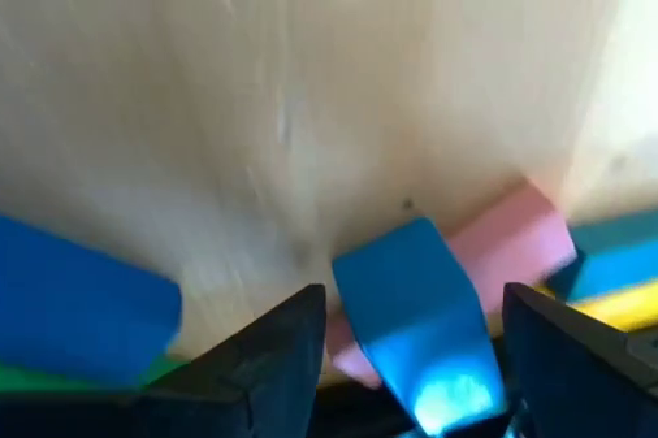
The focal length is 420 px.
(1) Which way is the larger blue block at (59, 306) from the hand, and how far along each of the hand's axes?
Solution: Go 76 millimetres to the left, 12 millimetres up and 21 millimetres back.
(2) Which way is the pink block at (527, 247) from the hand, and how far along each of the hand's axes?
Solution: Go 32 millimetres to the right, 10 millimetres up and 16 millimetres forward.
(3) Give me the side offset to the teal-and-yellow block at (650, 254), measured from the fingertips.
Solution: For the teal-and-yellow block at (650, 254): 82 millimetres to the right.
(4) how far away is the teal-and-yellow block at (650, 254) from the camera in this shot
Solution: Roughly 143 millimetres from the viewpoint.
